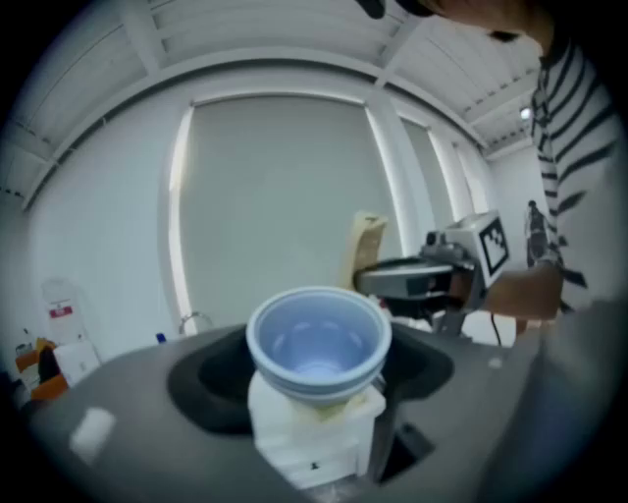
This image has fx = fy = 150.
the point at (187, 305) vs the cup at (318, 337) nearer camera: The cup at (318, 337)
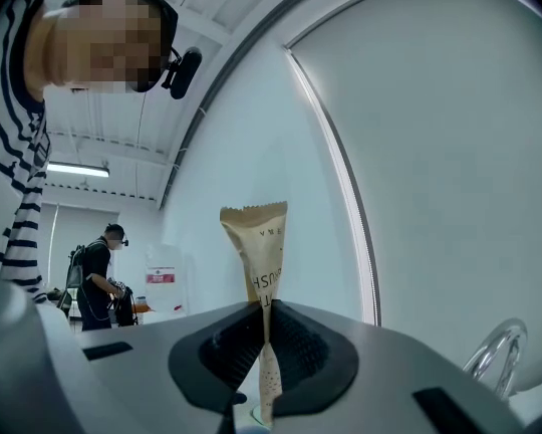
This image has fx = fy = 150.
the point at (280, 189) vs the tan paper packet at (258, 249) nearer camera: The tan paper packet at (258, 249)
